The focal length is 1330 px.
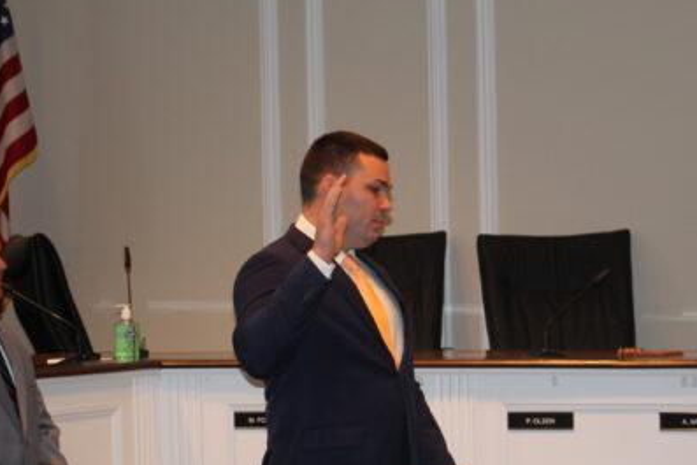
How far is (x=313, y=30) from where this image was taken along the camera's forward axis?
7088 millimetres

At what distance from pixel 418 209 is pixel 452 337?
68 centimetres

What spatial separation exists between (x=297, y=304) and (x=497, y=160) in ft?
14.0

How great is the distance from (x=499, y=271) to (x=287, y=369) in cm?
326

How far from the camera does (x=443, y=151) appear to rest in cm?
682

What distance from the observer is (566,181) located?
6628 mm

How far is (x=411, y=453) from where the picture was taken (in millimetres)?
2809

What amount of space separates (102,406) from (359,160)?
60.7 inches

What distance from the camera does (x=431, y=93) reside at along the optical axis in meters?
6.86

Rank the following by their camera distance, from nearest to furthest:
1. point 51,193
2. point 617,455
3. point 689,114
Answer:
point 617,455 → point 689,114 → point 51,193

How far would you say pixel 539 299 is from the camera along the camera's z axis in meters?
5.89

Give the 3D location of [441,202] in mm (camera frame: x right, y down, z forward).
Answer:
(475, -152, 6809)

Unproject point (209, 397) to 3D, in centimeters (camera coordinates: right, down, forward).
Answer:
(-43, 51, 414)

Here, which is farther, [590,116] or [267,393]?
[590,116]

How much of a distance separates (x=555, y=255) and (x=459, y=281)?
0.91m

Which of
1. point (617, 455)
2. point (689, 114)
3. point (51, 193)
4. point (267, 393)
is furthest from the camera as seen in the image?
point (51, 193)

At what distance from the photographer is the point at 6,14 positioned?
23.8 feet

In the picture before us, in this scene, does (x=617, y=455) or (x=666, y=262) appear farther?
(x=666, y=262)

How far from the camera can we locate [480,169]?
6.76 m

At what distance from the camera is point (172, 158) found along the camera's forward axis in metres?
7.34

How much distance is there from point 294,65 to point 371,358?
4.48 metres

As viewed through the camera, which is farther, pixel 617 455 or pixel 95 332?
pixel 95 332

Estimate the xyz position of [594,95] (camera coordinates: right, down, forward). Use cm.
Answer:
(122, -68, 661)
